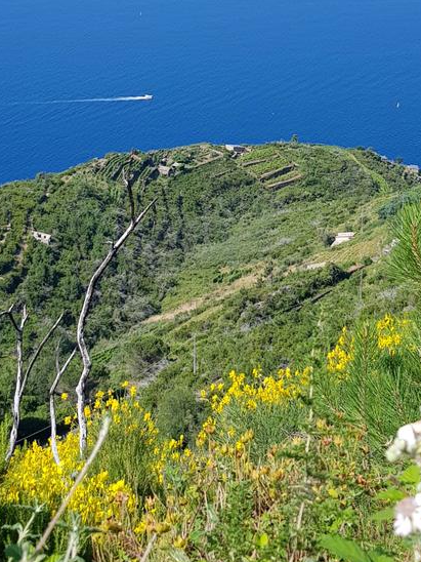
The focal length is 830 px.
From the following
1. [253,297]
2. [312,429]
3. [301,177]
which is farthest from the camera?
[301,177]

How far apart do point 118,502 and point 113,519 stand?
0.26 metres

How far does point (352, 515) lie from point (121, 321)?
3597 centimetres

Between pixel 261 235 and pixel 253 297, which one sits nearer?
pixel 253 297

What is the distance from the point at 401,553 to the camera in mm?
2537

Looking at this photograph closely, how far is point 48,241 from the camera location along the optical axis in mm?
41017

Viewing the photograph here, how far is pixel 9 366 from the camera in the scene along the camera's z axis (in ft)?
109

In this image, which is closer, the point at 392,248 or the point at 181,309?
the point at 392,248

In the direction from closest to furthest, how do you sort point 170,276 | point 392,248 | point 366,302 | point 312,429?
point 312,429, point 392,248, point 366,302, point 170,276

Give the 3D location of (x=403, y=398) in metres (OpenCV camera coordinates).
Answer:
(0.85, 0.50, 3.80)

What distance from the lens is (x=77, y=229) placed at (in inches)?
1666

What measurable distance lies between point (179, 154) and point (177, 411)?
134ft

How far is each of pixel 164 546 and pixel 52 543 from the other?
2.04 ft

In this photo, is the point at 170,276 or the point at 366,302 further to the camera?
the point at 170,276

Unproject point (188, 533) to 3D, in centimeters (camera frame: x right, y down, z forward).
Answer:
(-7, 80, 282)

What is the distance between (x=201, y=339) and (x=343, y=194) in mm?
24332

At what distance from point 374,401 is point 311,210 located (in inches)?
1711

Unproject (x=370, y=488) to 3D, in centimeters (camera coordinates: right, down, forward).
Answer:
(55, 70, 301)

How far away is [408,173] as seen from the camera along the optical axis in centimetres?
5597

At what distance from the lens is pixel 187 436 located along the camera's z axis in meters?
15.2

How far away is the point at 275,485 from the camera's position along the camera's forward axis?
3.28 metres

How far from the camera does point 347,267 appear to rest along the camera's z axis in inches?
1171

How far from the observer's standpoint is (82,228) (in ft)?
139
